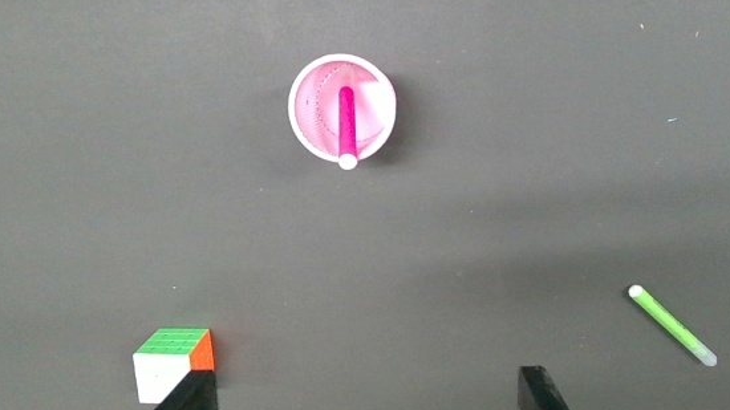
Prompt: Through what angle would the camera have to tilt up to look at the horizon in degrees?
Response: 75

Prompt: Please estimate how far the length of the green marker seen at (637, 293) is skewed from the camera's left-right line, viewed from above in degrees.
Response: 41

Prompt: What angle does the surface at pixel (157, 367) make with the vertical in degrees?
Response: 87

